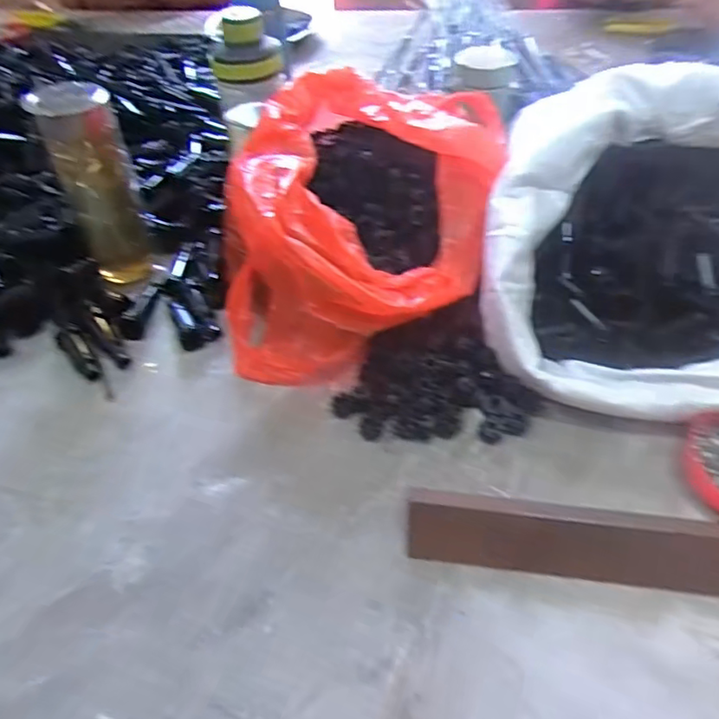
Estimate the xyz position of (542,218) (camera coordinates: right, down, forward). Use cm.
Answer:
(14.3, -11.0, 45.8)

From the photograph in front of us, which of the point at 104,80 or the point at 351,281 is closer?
the point at 351,281

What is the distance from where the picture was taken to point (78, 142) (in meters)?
0.469

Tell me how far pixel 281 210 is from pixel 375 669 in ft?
1.052

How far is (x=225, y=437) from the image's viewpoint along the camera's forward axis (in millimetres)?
459

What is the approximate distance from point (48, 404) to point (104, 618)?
19.1cm

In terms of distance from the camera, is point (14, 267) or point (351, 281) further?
point (14, 267)

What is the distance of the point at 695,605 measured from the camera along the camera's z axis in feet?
1.155

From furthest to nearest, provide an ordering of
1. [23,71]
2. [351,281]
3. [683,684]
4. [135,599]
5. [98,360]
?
1. [23,71]
2. [98,360]
3. [351,281]
4. [135,599]
5. [683,684]

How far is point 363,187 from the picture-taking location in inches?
22.67

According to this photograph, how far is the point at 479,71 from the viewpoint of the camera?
675 millimetres

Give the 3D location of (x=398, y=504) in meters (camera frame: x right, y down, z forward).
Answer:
(0.027, 0.101, 0.409)

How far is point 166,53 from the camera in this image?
935 millimetres

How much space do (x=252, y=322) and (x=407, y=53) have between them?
0.696 metres

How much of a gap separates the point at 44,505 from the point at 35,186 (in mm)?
363

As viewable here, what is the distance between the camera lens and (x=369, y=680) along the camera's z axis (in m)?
0.333

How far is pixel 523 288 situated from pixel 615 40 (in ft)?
2.545

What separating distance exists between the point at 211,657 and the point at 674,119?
500 millimetres

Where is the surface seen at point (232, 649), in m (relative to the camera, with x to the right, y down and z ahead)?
(-0.075, 0.171, 0.347)

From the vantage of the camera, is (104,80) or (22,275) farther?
(104,80)

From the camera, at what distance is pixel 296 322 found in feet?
1.567

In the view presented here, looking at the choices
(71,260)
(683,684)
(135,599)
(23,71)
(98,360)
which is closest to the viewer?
(683,684)

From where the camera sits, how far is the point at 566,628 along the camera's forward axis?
345 millimetres
